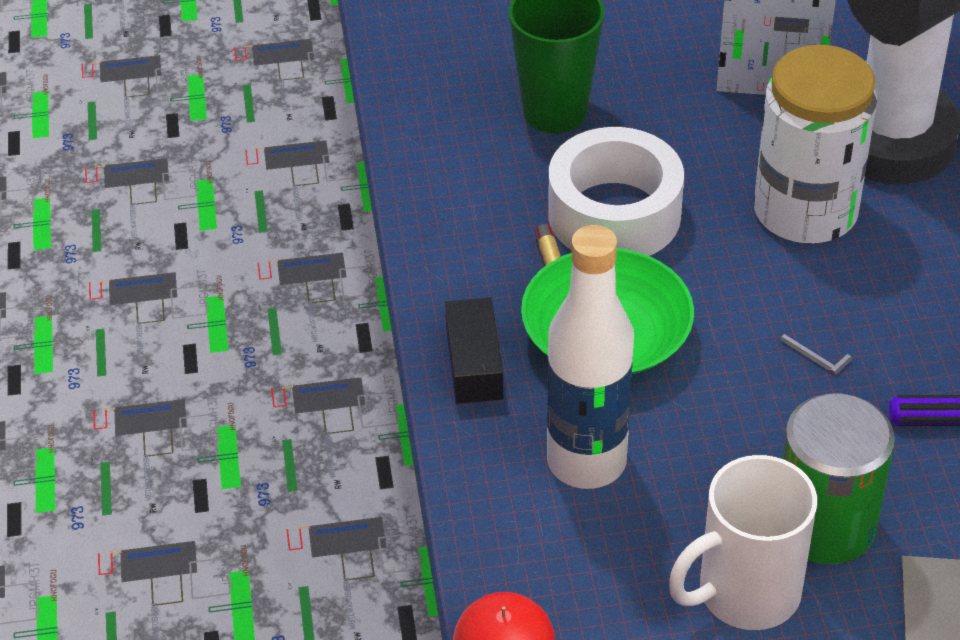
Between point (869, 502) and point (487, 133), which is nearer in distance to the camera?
point (869, 502)

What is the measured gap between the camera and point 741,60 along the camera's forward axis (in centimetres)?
182.8

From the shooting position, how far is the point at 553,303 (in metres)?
1.674

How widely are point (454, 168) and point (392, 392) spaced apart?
73.1 cm

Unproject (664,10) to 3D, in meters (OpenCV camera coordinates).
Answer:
(0.169, -0.284, 1.934)

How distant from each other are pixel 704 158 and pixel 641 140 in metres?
0.080

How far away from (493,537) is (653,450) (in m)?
0.144

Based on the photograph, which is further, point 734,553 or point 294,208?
point 294,208

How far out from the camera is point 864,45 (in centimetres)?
189.6

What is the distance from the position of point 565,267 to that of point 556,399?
0.203 metres

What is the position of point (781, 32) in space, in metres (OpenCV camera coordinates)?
(0.257, -0.245, 1.799)

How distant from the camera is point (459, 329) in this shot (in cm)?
162.7

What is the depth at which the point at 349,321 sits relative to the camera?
256.8 centimetres

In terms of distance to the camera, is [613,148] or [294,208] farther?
[294,208]

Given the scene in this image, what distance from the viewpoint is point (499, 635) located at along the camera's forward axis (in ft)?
4.600

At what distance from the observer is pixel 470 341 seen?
5.311 ft

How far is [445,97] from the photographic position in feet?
6.096
